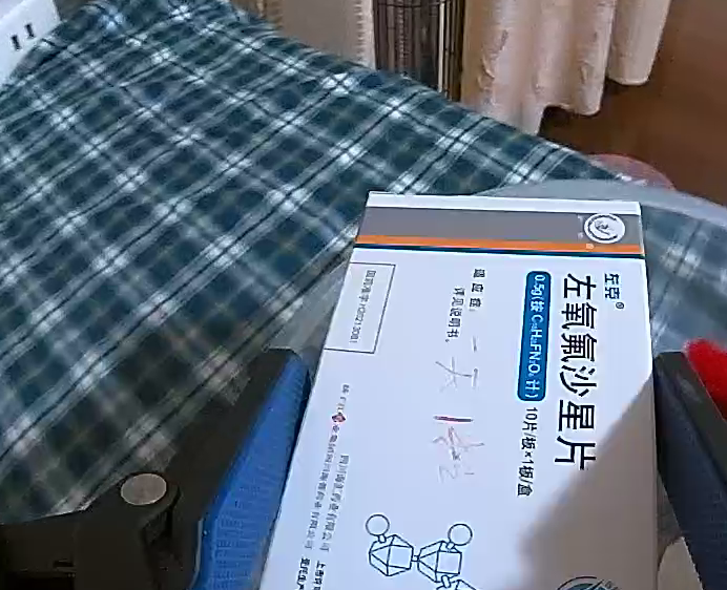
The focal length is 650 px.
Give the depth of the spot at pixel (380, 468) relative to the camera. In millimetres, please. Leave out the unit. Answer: 109
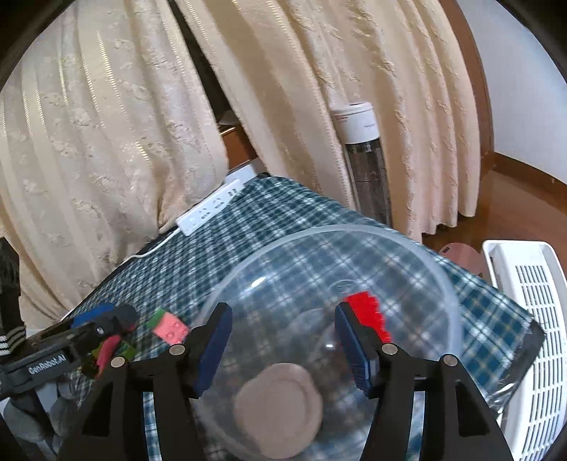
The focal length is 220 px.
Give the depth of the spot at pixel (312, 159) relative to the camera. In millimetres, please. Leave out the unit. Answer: 519
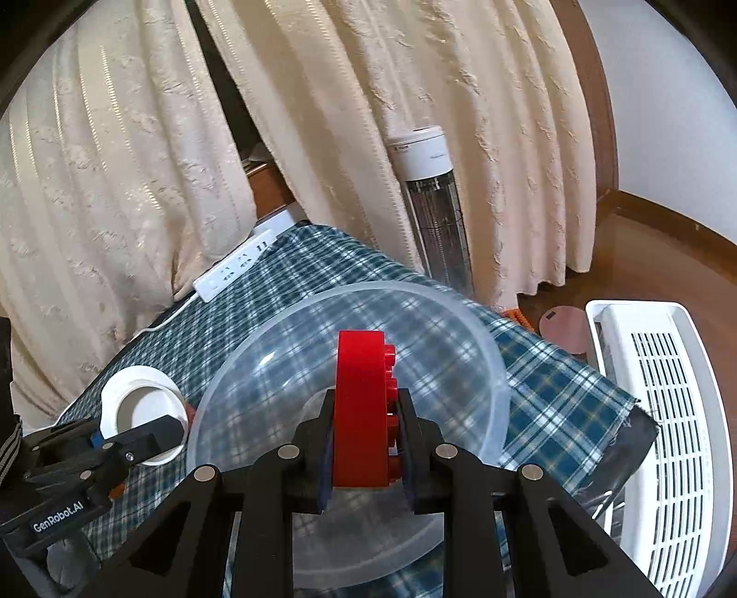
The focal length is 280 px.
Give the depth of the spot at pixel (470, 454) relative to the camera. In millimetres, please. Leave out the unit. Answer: 76
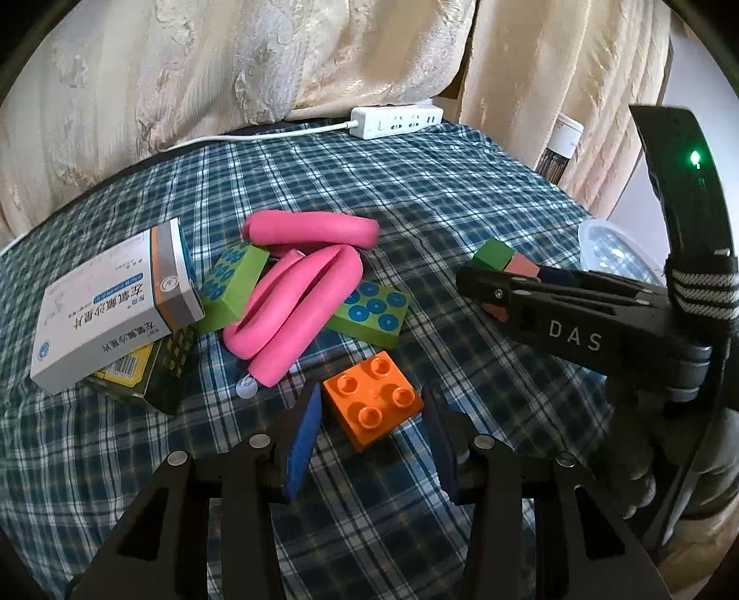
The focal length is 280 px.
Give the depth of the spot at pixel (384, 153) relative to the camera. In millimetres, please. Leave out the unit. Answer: 309
